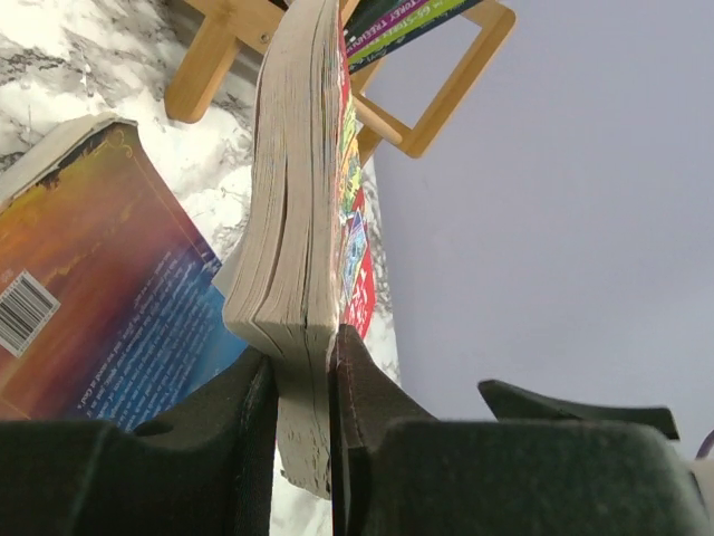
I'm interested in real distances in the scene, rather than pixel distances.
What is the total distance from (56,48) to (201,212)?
0.14m

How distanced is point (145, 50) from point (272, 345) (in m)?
0.30

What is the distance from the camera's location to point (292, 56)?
128 mm

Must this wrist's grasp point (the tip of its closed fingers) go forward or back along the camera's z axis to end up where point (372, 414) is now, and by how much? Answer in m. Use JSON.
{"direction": "back", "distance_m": 0.070}

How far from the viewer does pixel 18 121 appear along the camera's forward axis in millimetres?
232

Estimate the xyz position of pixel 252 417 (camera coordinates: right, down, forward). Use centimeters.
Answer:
(-1.7, 2.4, 7.7)

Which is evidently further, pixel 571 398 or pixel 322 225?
pixel 571 398

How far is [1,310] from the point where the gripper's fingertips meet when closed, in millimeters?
136

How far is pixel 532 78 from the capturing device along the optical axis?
779mm

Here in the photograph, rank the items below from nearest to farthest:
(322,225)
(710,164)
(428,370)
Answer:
(322,225) → (710,164) → (428,370)

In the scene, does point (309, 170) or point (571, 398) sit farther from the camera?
point (571, 398)

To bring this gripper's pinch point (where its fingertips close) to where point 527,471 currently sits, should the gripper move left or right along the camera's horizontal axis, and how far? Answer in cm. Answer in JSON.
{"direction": "right", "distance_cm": 2.7}

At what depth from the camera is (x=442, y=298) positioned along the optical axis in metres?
0.84

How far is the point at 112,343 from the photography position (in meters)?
0.24

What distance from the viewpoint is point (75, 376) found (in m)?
0.22

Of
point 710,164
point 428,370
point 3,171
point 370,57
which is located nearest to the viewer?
point 3,171

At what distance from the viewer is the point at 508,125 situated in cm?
79.3

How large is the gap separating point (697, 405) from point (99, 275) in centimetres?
80.9

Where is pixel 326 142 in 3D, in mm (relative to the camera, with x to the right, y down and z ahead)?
(-8, -30, 117)

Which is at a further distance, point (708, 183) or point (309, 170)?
point (708, 183)

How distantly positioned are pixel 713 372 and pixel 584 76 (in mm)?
471

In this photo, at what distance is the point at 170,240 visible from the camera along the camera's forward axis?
27.8 centimetres

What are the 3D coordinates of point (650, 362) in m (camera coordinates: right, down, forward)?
(0.435, 0.140, 0.734)

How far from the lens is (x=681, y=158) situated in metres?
0.71

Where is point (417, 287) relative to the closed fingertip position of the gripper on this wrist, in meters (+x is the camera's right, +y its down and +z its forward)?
(0.120, 0.014, 0.701)

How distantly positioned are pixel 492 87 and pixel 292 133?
30.09 inches

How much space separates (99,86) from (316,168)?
23.9 centimetres
